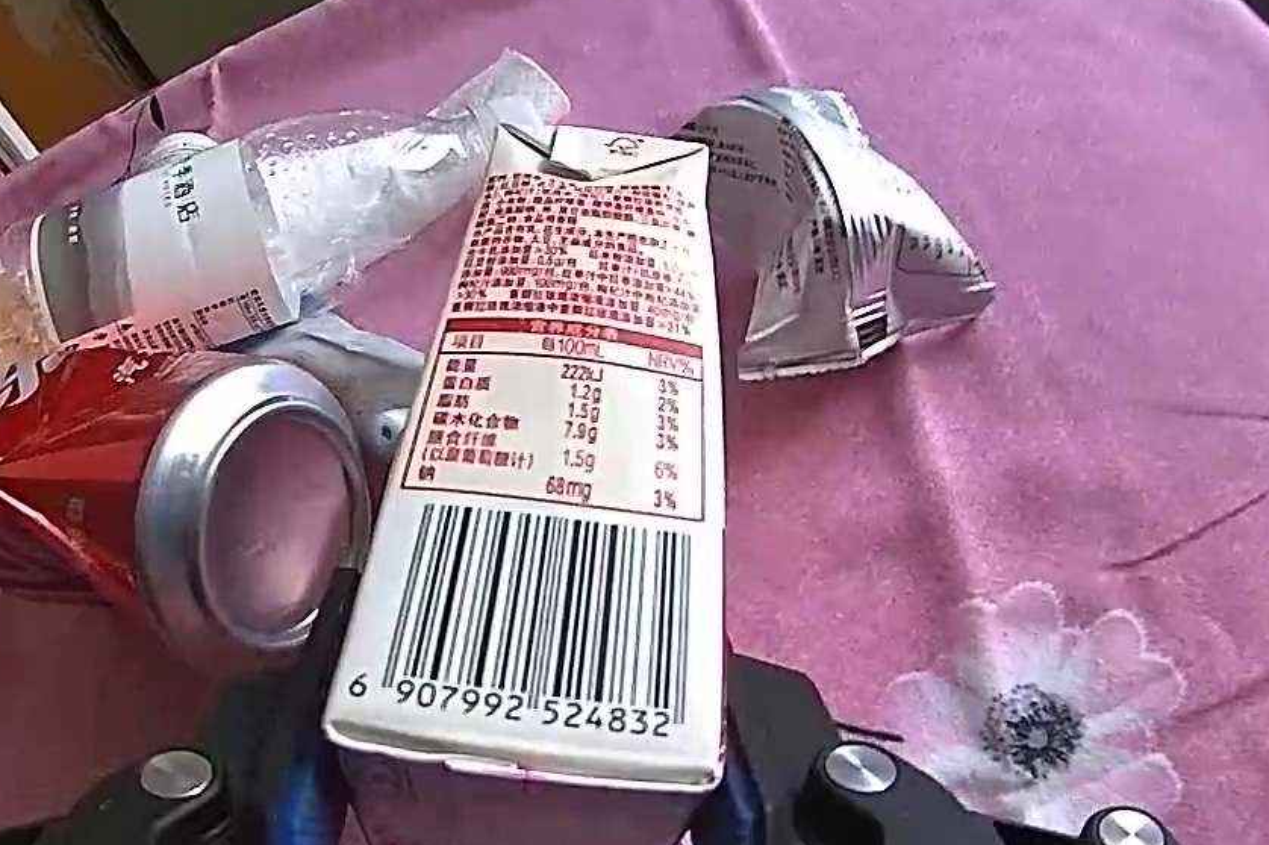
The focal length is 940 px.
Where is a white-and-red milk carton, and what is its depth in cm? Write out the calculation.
Location: (571, 432)
Opposite edges: (387, 493), (722, 530)
Apparent size = sqrt((722 - 387)**2 + (530 - 493)**2) = 337 px
Actual size ~ 3.6 cm
Distance = focal length * actual size / apparent size = 940 * 3.6 / 337 = 10.0 cm
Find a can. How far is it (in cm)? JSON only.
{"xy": [147, 495], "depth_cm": 15.2}
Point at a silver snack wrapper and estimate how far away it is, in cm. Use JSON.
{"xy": [829, 235], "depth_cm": 16.7}
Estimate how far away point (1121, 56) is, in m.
0.212
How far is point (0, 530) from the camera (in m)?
0.178
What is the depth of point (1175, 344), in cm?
15.2
